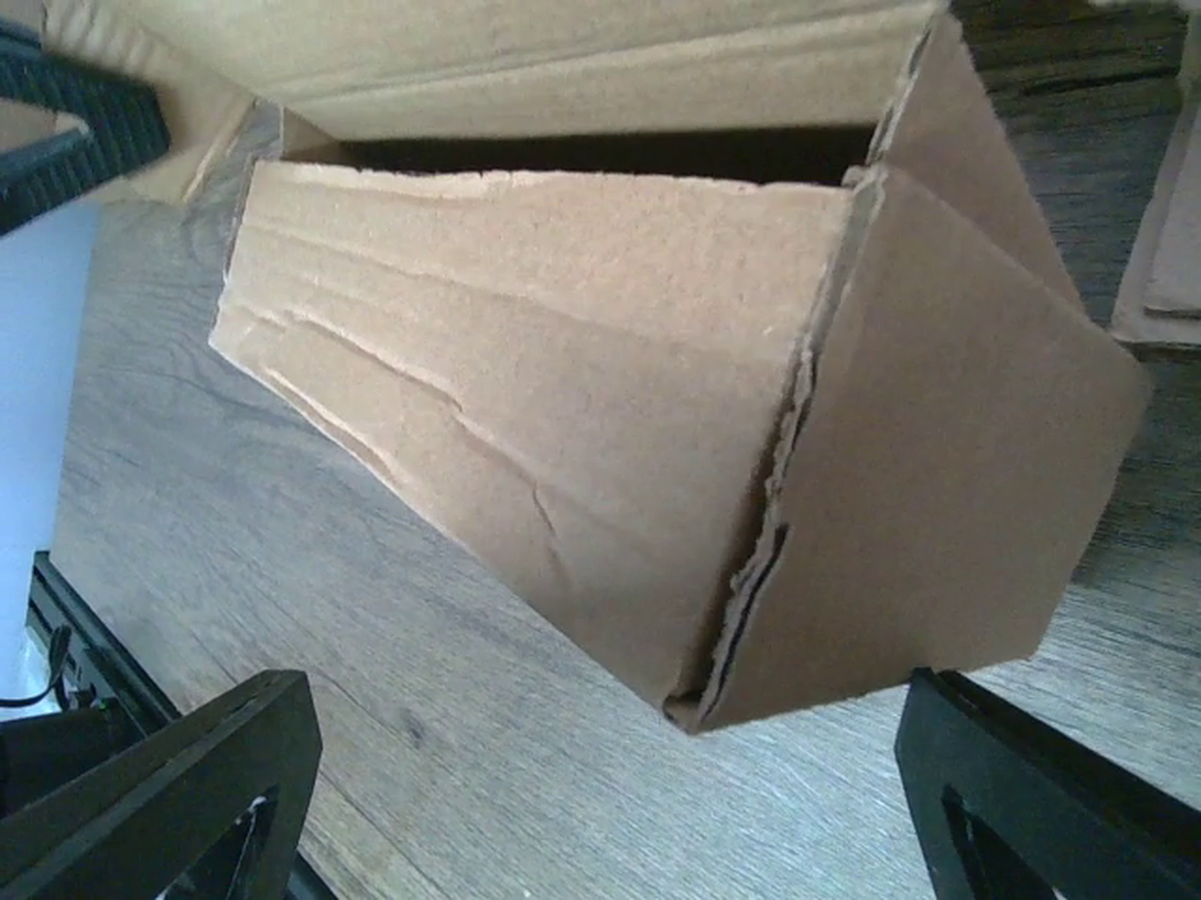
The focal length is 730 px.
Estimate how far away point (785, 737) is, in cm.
17.5
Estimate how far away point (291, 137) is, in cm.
17.6
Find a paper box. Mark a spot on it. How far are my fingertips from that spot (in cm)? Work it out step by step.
Where the fingertips would meet: at (609, 714), depth ≈ 9.5 cm
Paper box: at (785, 439), depth ≈ 6.3 cm
Ahead = object depth − fingertip depth = 6.3 − 9.5 = -3.2 cm
Right of the fingertips ≈ 1.5 cm
Down from the fingertips ≈ -3.5 cm
Total distance = √(ahead² + right² + down²) = √((-3.2)² + 1.5² + (-3.5)²) = 5.0 cm
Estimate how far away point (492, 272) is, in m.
0.098
